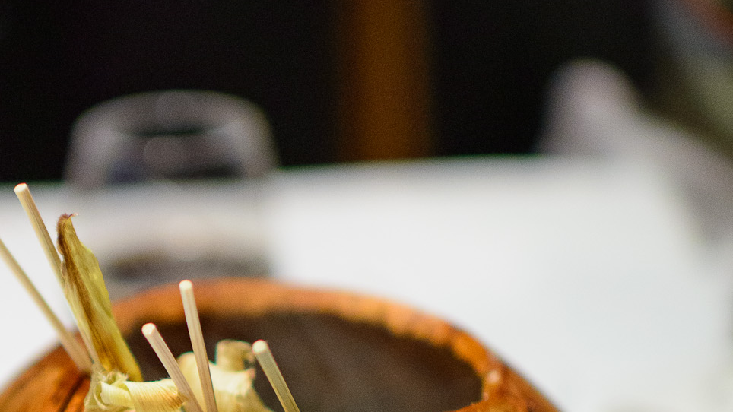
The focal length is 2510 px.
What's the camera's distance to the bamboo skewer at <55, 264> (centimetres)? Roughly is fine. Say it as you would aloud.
sixty-three centimetres
